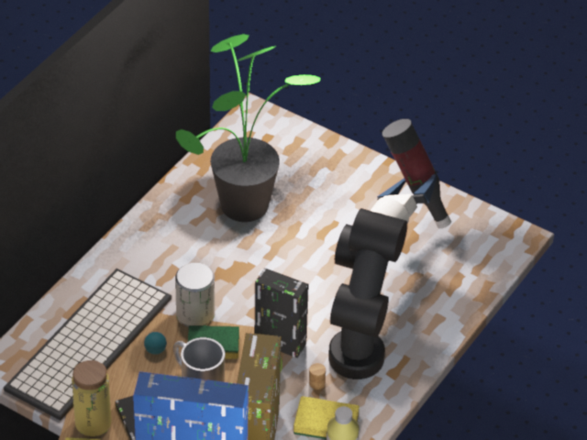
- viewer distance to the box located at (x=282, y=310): 3.98 m
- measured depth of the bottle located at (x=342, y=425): 3.80 m
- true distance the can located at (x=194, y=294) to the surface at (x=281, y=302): 0.17 m
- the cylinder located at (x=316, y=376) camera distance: 3.98 m
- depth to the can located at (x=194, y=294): 4.03 m
